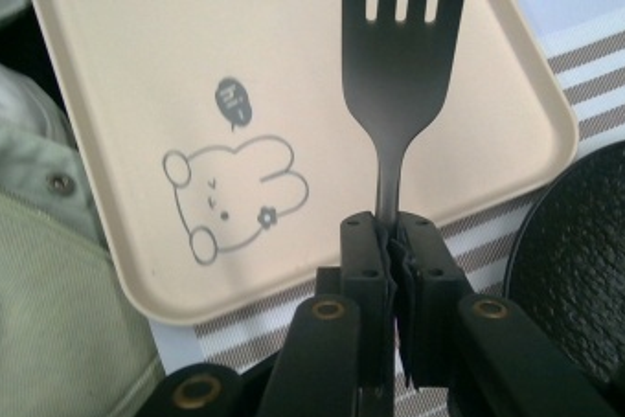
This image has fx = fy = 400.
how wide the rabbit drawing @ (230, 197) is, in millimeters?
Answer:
68 millimeters
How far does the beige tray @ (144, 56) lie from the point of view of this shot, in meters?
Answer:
0.238 meters
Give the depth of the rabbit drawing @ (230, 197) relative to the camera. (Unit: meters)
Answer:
0.225 meters
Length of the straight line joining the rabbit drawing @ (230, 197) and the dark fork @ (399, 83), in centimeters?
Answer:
15.4 centimeters
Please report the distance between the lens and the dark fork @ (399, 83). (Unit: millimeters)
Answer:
94 millimeters
